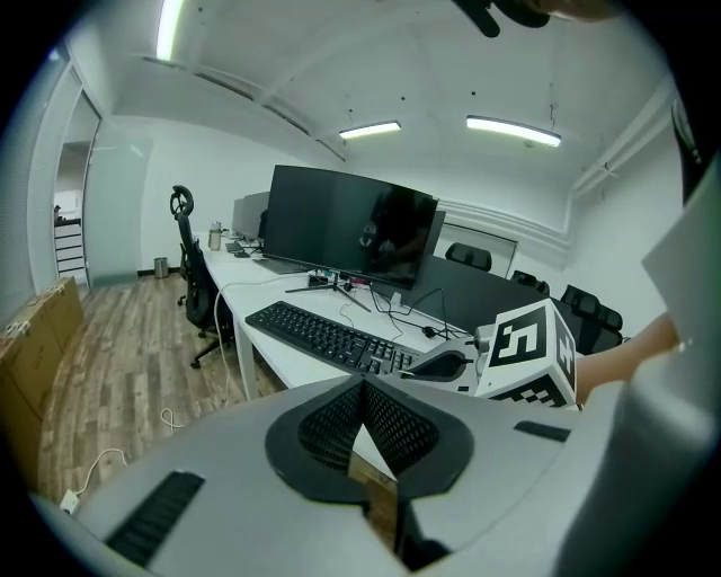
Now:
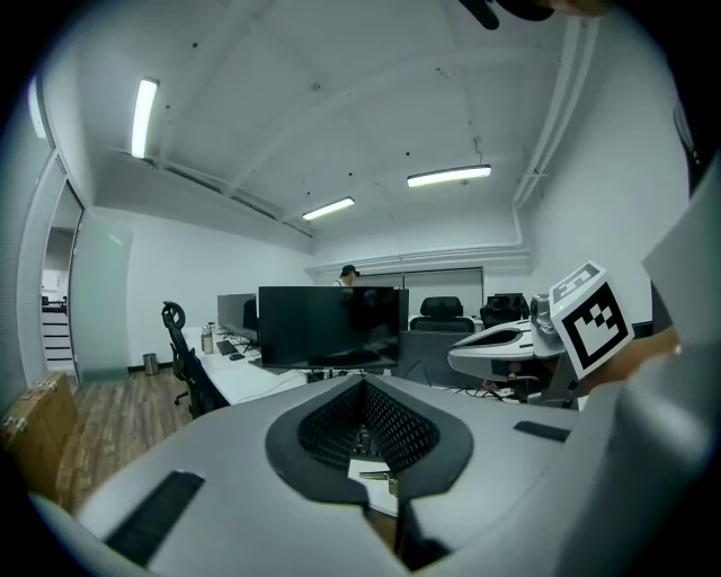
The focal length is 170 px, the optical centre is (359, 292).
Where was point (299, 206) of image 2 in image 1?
[337, 123]
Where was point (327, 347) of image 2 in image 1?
[339, 246]
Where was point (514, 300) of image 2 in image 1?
[539, 285]
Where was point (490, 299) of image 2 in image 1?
[517, 273]
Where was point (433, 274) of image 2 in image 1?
[464, 231]
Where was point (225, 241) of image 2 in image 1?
[251, 150]
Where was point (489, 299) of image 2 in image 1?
[516, 273]
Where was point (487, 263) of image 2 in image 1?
[524, 239]
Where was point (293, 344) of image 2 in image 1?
[301, 235]
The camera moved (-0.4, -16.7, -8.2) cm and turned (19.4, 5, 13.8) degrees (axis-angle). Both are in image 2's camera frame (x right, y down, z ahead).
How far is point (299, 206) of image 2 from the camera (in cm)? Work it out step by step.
In image 1: (337, 123)
Lens distortion: too large to triangulate
Depth ≈ 360.2 cm
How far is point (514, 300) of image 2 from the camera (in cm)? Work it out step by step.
In image 1: (539, 285)
Lens distortion: too large to triangulate
Depth ≈ 189.1 cm
